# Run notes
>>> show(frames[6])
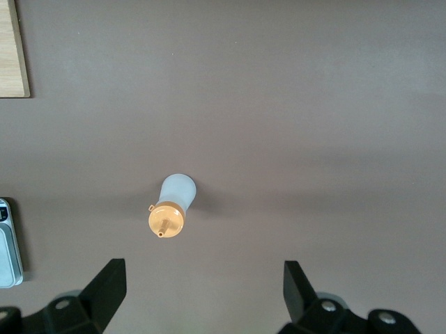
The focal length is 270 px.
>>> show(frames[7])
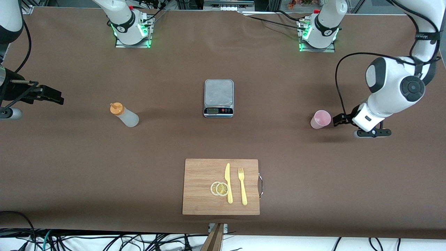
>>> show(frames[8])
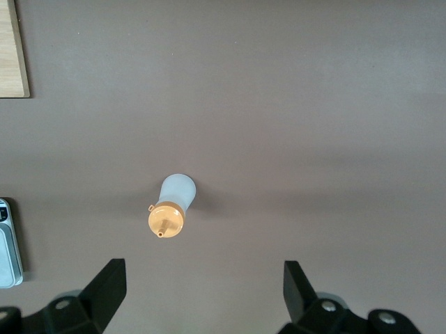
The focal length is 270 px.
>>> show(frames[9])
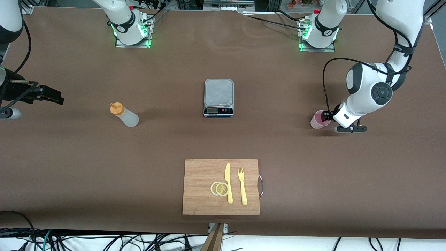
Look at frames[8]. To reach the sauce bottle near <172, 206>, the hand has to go left.
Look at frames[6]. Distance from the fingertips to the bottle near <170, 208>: 248 mm.
